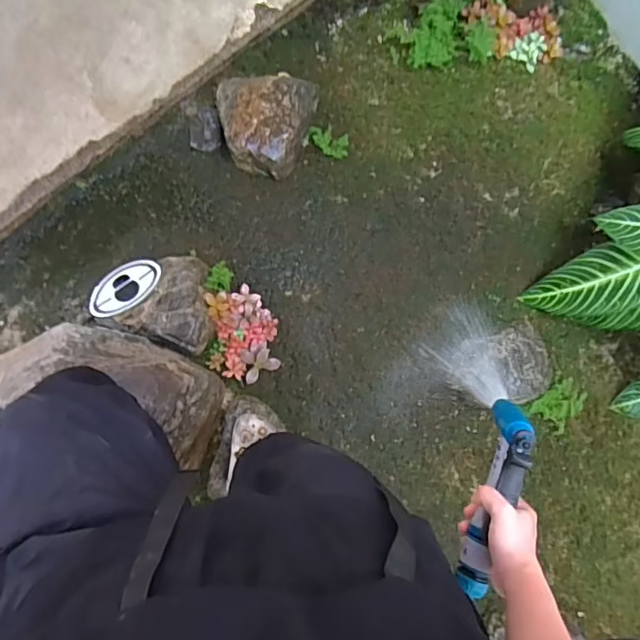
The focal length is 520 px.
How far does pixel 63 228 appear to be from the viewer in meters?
1.236

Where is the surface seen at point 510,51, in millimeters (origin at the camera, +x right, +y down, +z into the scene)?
(473, -667, 1297)

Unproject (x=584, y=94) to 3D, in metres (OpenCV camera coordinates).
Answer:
(0.679, -0.579, 1.342)

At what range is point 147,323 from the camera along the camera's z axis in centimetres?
114.7

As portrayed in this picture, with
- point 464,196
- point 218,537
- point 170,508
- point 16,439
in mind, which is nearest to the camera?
point 218,537

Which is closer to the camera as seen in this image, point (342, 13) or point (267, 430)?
point (267, 430)

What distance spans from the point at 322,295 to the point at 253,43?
2.188ft

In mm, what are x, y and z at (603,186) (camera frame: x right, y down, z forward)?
(719, -337, 1324)

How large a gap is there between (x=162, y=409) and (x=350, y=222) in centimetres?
62.0

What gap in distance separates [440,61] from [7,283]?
3.837 ft

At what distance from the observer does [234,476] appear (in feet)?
3.475

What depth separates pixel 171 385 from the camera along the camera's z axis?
109.4cm

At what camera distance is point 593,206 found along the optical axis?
4.173 feet

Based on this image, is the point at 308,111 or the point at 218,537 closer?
the point at 218,537

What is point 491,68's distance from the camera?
4.247 ft

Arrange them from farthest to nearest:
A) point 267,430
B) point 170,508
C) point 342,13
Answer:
point 342,13
point 267,430
point 170,508

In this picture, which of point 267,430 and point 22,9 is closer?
point 267,430

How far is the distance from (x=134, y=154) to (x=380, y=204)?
61.1 centimetres

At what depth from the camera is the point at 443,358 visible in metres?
1.231

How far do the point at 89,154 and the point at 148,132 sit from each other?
15.1 cm

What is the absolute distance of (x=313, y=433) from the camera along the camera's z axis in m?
1.223

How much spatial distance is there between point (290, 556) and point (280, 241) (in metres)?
0.994

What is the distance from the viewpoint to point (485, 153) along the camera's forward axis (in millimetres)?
1213
